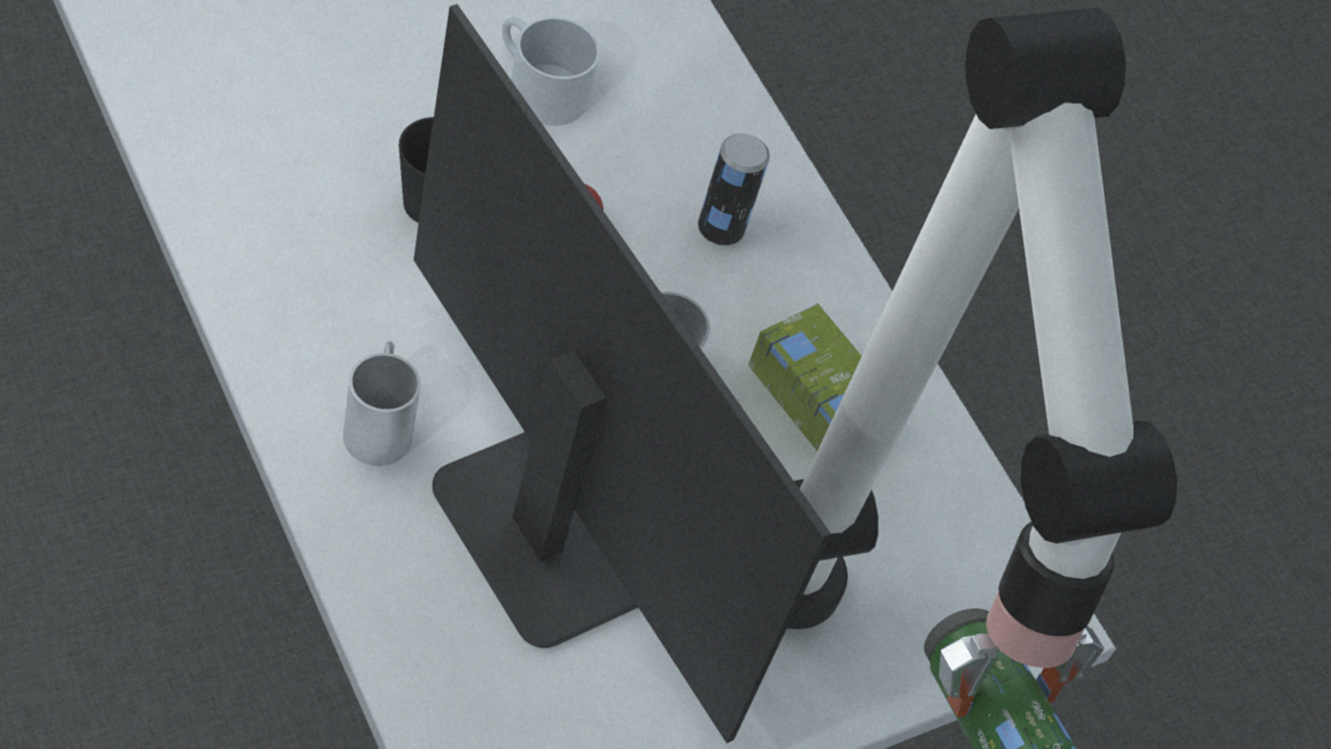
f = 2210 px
Query: i need the depth for the jar at <1000, 696>
Measure in m. A rough figure will do. Reply in plain English.
Result: I'd estimate 1.7 m.
Query: i need the depth for the can at <733, 189>
Measure in m. A rough figure will do. Reply in plain English.
Result: I'd estimate 2.3 m.
Query: i need the depth for the spot at <964, 209>
Measure in m. A rough figure will do. Reply in plain English.
Result: I'd estimate 1.6 m.
Query: i need the depth for the mug at <387, 392>
Measure in m. A rough figure will do. Reply in plain English.
Result: I'd estimate 2.2 m.
